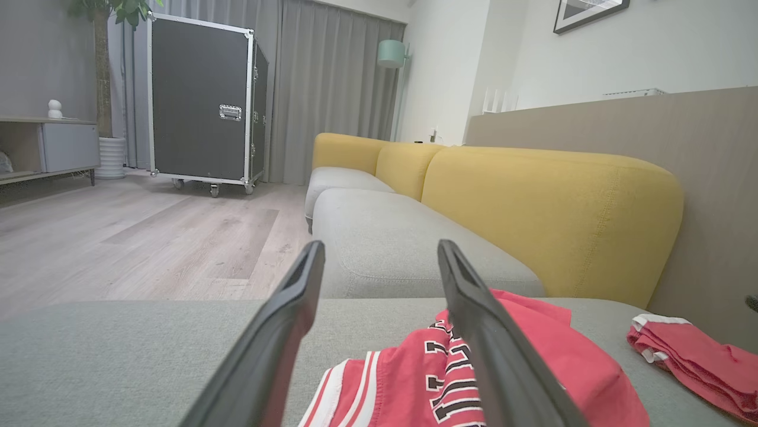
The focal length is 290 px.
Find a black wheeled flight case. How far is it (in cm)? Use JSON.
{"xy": [202, 101], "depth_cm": 214.5}
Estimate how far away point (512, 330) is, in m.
0.07
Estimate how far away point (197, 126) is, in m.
2.19
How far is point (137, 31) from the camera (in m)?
2.70
